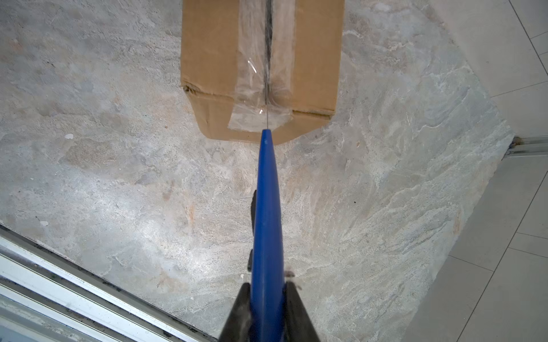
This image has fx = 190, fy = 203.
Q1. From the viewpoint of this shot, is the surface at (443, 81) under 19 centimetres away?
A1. no

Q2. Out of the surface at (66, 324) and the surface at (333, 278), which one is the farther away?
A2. the surface at (333, 278)

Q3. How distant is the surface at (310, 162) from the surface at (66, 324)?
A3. 41.8 centimetres

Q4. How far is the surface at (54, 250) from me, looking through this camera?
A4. 25.5 centimetres

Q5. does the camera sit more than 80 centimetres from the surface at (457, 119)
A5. no

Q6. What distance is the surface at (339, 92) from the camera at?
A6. 34.5 centimetres

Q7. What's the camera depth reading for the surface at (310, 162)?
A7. 33.9 centimetres

